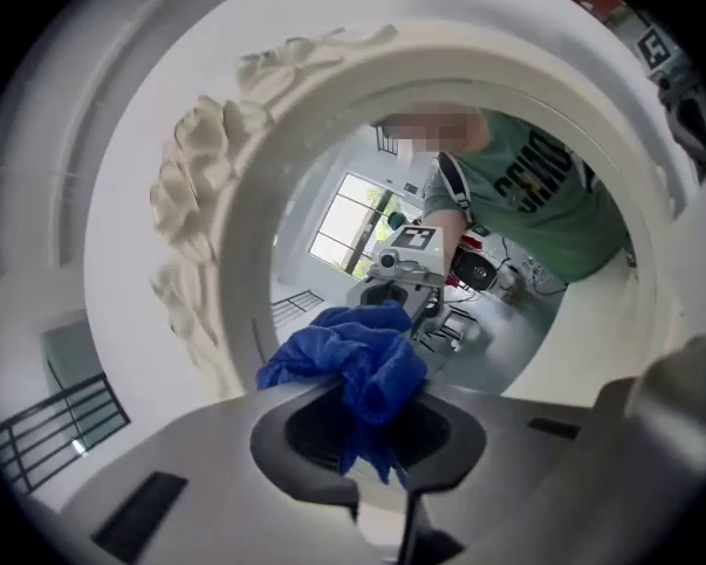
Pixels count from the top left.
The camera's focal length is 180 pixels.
the cloth located at (x=362, y=356)/the spot at pixel (x=472, y=406) farther from lens ... cloth located at (x=362, y=356)
the spot at pixel (x=244, y=213) distance from viewpoint (cm) ... 9
depth reading for the spot at pixel (x=409, y=366) (cm) ... 9
